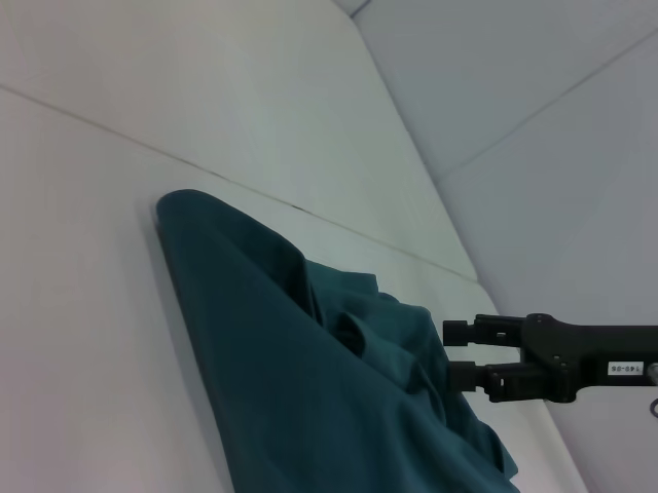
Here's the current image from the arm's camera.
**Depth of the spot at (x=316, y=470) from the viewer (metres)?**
Roughly 0.340 metres

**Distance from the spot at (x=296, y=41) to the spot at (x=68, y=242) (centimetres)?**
Roughly 58.7 centimetres

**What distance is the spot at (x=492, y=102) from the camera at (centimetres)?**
Roughly 99.4 centimetres

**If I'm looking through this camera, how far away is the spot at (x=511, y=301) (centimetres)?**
Roughly 93.1 centimetres

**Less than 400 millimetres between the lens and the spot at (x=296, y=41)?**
No

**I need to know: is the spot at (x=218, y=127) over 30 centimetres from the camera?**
Yes

